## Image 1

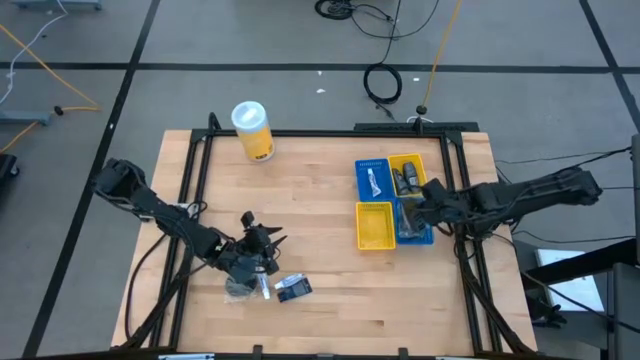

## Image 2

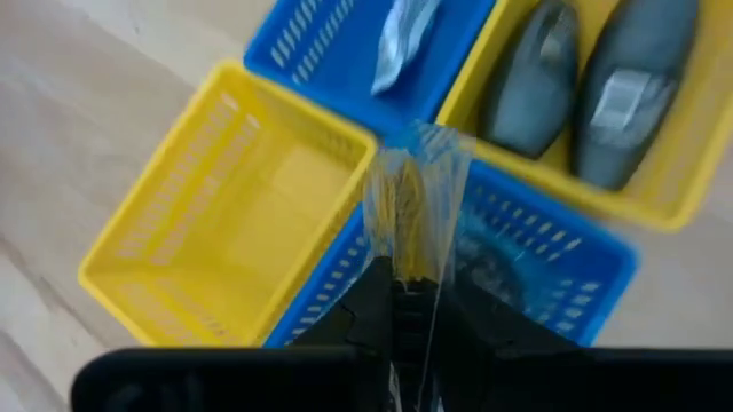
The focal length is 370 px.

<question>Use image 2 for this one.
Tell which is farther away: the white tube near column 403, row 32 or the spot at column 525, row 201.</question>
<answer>the white tube near column 403, row 32</answer>
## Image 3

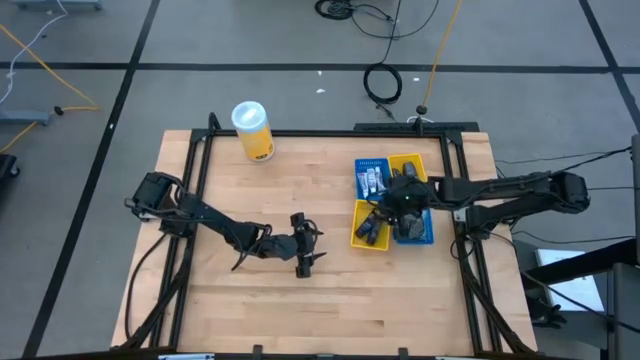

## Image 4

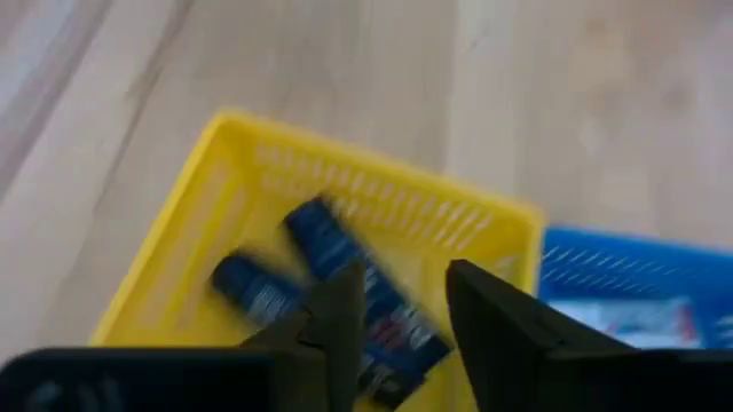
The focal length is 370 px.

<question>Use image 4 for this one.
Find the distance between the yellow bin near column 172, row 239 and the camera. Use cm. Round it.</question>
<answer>15 cm</answer>
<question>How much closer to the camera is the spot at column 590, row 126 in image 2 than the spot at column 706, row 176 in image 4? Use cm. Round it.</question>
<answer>6 cm</answer>
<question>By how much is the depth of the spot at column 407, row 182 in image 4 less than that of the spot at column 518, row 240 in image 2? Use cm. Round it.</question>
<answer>3 cm</answer>
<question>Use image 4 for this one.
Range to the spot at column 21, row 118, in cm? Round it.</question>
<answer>21 cm</answer>
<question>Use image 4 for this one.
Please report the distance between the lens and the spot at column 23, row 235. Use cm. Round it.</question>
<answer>19 cm</answer>
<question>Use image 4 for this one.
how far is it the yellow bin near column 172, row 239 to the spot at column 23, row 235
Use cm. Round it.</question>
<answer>10 cm</answer>
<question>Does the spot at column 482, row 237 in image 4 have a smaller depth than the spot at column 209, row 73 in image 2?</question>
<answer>yep</answer>
